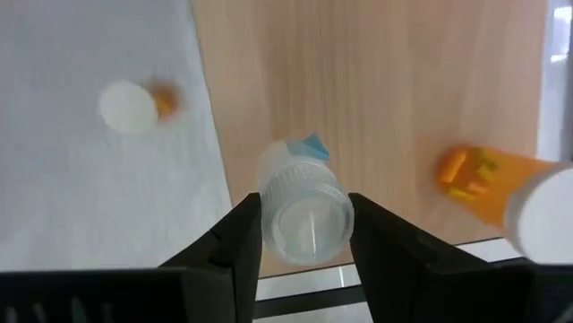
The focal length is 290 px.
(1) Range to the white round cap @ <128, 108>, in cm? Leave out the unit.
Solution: 24.2
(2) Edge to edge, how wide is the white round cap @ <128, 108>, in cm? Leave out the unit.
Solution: 4.7
